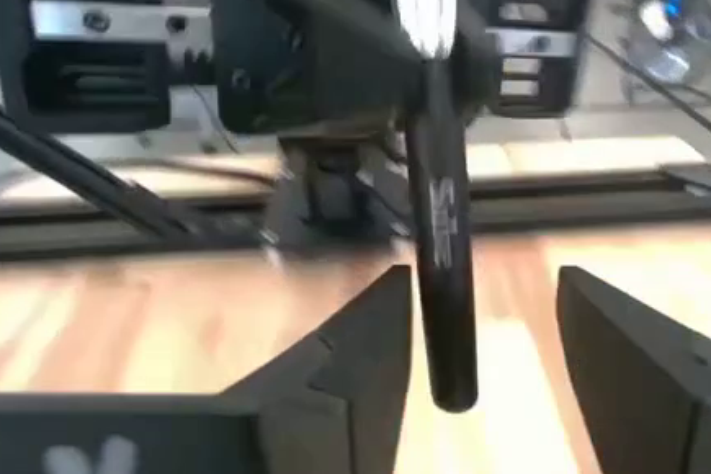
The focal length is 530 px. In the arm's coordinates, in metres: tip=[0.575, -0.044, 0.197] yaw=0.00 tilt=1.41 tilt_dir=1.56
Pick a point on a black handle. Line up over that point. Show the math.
Black handle: pixel (435, 129)
Spot straight below the gripper: (484, 287)
Gap right in the image ≈ -0.012 m
Gap up in the image ≈ 0.008 m
Image right, in the arm's axes = (cos(yaw), sin(yaw)) = (cos(0.00), sin(0.00)) = (1.000, 0.000)
Image up, in the arm's axes = (-sin(yaw), cos(yaw)) = (0.000, 1.000)
Move = gap right · image right + gap up · image up = -0.012 · (1.000, 0.000) + 0.008 · (0.000, 1.000) = (-0.012, 0.008) m
Target = tip + move = (0.575, -0.044) + (-0.012, 0.008) = (0.563, -0.036) m
Length of the move = √((-0.012)² + 0.008²) = 0.014 m
Lined up before the move (within 0.02 m)? 0.014 < 0.02, so yes
